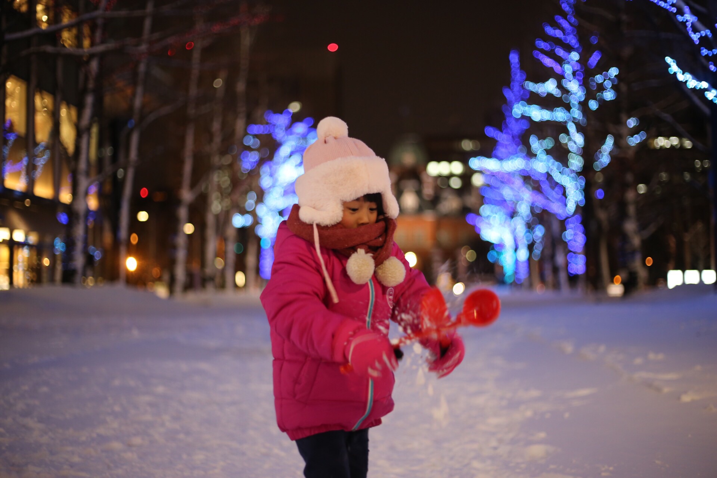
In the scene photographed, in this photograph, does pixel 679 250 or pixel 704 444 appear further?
pixel 679 250

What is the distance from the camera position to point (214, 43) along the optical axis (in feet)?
69.5

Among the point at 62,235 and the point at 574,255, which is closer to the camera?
the point at 62,235

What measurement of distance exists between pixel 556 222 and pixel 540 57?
13.7m

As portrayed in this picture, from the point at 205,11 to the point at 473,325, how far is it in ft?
29.7

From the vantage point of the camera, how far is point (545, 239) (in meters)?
39.4

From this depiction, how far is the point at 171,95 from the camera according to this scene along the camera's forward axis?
18.7 m

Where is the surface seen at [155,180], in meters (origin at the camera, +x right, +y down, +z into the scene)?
(-13.59, -3.93, 44.78)

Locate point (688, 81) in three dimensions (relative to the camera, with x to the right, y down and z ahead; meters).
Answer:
(4.76, -2.27, 9.67)

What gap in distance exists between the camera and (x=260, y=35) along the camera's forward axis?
1153 inches

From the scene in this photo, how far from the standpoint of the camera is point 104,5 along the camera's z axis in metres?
12.2

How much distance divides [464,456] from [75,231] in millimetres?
14103

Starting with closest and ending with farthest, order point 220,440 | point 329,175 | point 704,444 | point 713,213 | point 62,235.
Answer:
point 329,175, point 704,444, point 220,440, point 713,213, point 62,235

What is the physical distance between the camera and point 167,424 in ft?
17.2

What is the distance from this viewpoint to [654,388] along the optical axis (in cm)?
566

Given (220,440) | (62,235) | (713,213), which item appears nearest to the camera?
(220,440)

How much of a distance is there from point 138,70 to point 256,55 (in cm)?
321

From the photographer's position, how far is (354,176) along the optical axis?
2592mm

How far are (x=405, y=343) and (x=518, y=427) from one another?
331cm

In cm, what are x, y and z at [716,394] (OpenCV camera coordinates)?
(271, 118, 507)

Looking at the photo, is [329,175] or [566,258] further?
[566,258]

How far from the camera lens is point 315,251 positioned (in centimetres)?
248

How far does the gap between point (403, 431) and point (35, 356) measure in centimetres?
483
